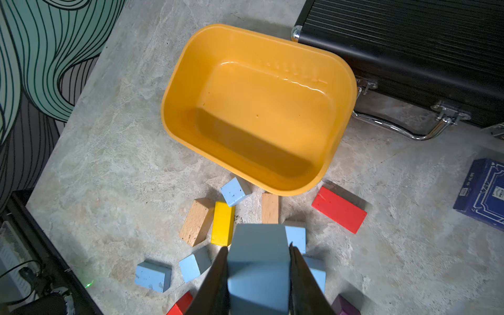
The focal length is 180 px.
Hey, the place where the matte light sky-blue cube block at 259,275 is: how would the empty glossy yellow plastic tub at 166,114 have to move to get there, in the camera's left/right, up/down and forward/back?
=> Right: 0.133 metres; down: 0.103 metres; back: 0.183 metres.
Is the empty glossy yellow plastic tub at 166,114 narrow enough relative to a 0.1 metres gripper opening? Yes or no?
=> No.
